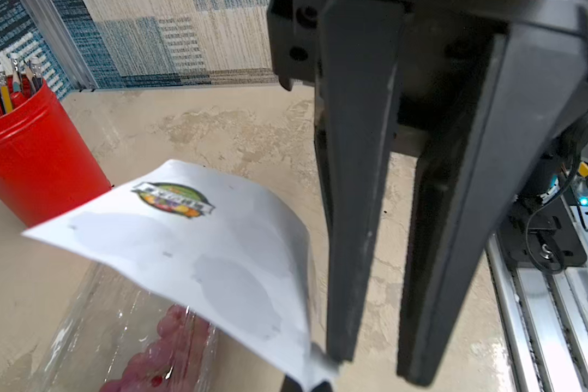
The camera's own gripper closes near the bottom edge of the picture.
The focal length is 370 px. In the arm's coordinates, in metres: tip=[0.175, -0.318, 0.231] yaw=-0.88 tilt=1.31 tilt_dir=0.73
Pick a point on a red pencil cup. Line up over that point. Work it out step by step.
Red pencil cup: at (28, 155)
Where the gripper would land: (311, 385)
Offset right in the picture ~ -0.317 m
Offset up in the picture ~ 0.268 m
Picture right, in the arm's axes = (cos(yaw), sin(yaw)) = (cos(-0.88), sin(-0.88)) = (0.637, -0.771)
Picture up, in the arm's axes = (-sin(yaw), cos(yaw)) = (0.771, 0.637)
Move = offset right * picture right + offset up * picture up = -0.317 * (0.637, -0.771) + 0.268 * (0.771, 0.637) = (0.005, 0.415) m
Goal = tip + move = (0.175, -0.318) + (0.005, 0.415) = (0.180, 0.097) m
Length of the move = sqrt(0.005**2 + 0.415**2) = 0.415 m
Lined up already (within 0.02 m)? 0.415 >= 0.02, so no
